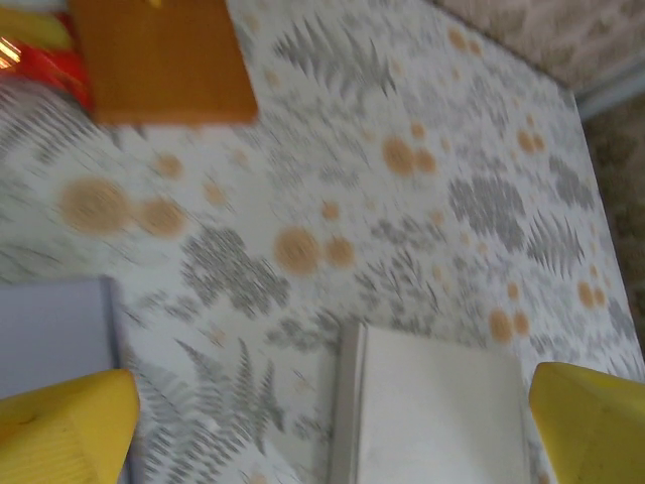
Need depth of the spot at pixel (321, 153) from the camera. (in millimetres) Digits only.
365
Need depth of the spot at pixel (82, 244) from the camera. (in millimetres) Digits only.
241
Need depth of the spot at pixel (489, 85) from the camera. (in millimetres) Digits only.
575
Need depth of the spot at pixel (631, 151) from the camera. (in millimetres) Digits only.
705
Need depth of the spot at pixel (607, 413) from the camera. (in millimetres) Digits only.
69
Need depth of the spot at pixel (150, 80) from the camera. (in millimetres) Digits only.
275
